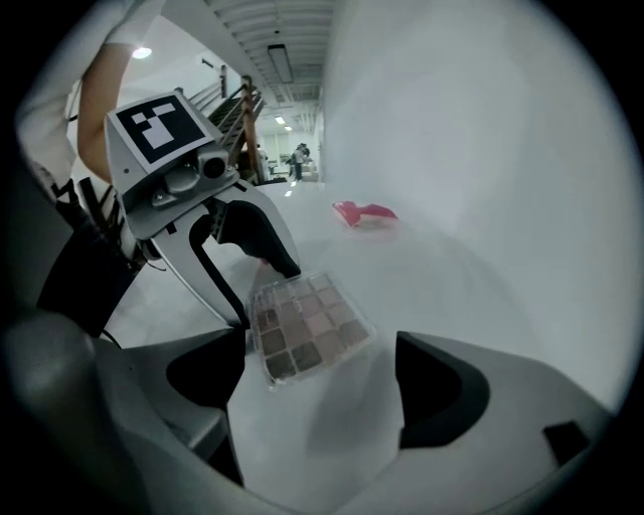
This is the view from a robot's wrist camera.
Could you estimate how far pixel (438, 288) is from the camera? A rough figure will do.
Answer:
13 cm
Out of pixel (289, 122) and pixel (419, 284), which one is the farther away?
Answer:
Pixel (289, 122)
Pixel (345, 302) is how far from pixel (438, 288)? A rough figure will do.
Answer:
10 cm
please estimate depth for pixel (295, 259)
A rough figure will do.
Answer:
15 cm
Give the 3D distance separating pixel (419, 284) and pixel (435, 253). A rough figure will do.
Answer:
7 cm
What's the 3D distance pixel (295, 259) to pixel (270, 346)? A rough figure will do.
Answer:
8 cm
